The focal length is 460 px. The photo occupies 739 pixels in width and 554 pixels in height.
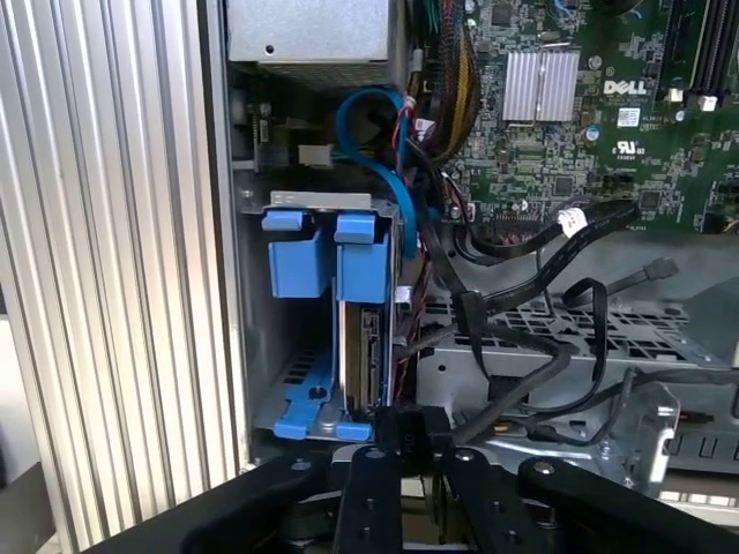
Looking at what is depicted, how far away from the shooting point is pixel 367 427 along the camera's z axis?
21.7 centimetres

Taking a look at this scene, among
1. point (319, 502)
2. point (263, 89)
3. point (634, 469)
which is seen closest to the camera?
point (319, 502)

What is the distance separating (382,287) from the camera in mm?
203

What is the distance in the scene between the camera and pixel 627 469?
0.23 metres

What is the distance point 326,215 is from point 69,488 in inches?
18.39

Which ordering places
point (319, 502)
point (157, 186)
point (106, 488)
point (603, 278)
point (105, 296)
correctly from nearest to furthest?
point (319, 502) < point (603, 278) < point (157, 186) < point (105, 296) < point (106, 488)

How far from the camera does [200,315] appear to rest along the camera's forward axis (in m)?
0.40

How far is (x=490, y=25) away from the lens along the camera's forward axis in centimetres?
28.7

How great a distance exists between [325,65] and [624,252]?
25.9 centimetres

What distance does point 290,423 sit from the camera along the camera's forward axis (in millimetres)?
226

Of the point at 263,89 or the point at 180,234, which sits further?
the point at 180,234

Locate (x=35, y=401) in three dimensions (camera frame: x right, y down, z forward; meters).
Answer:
(-0.334, 0.118, 0.450)

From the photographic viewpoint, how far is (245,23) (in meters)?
0.17

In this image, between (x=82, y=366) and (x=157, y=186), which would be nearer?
(x=157, y=186)

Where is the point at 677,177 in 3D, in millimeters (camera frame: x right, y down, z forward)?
(205, -70, 301)

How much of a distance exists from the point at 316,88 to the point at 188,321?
25.4 centimetres

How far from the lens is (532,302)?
325mm

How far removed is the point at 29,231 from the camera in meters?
0.40

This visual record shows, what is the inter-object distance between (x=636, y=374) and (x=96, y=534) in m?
0.56

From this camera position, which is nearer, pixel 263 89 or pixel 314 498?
pixel 314 498

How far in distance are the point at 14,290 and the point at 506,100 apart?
1.474 feet

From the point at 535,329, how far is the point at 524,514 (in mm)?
221

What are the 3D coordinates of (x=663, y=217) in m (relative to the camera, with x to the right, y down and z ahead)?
(0.201, -0.045, 0.310)
